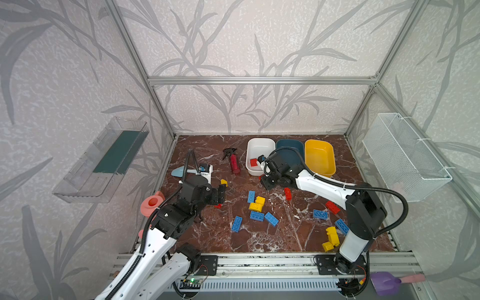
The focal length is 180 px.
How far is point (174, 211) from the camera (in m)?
0.492
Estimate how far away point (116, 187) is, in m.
0.615
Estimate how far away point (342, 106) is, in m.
1.119
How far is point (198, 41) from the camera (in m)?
0.838
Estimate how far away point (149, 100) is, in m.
1.010
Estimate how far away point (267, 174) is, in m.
0.788
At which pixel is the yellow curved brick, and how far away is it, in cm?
(256, 207), 89.2 cm
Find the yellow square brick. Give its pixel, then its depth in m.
(259, 199), 0.911 m
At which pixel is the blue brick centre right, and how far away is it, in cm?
(272, 220), 86.0 cm
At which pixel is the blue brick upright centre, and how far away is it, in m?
(251, 195), 0.950 m
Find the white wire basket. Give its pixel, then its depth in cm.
(404, 173), 79.3 cm
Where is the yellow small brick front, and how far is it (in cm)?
(327, 246), 77.5 cm
